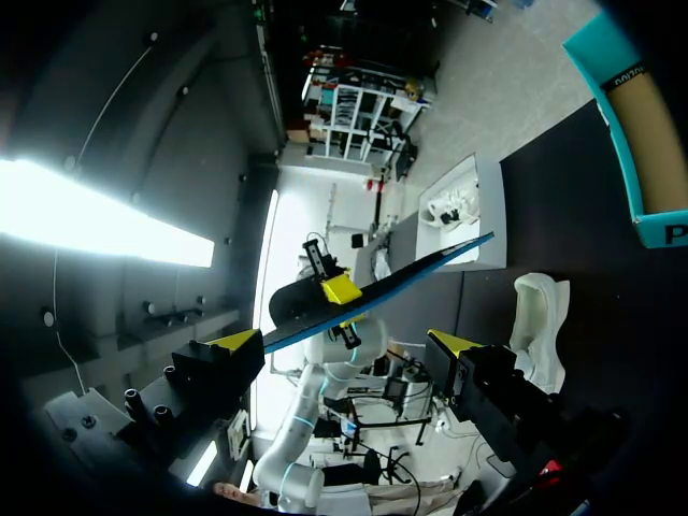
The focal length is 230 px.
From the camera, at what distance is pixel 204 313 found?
341.6 centimetres

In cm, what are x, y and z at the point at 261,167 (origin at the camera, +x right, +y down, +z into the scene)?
(-204.7, -209.7, 497.2)

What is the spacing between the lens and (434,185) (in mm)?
718

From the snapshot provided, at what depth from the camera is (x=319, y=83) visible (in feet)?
8.500

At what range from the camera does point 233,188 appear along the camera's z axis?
14.356ft

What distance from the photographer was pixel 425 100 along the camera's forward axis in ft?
8.888

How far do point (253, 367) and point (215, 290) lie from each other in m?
4.819

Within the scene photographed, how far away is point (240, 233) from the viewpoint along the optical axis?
4.751 meters

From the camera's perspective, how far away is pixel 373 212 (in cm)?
516.3

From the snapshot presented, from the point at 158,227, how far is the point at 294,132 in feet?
12.959

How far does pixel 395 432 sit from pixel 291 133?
580.3 centimetres

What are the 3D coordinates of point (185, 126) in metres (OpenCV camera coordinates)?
(-2.315, -1.835, 2.278)

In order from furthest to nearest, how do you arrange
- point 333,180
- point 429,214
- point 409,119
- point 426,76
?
point 333,180 → point 409,119 → point 426,76 → point 429,214

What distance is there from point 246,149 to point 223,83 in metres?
1.996

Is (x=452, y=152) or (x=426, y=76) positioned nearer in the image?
(x=452, y=152)

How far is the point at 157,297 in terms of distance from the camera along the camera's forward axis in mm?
2309

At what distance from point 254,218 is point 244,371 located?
5.246 m

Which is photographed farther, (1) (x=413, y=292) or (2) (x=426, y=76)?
(2) (x=426, y=76)

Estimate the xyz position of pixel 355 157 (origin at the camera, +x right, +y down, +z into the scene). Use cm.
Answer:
(21.2, -229.2, 508.9)

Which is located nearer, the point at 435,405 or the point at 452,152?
the point at 435,405

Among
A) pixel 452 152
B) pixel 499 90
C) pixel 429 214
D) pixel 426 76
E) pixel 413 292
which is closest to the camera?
pixel 429 214

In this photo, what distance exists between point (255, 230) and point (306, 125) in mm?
2594

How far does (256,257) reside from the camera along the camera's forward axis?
187.58 inches
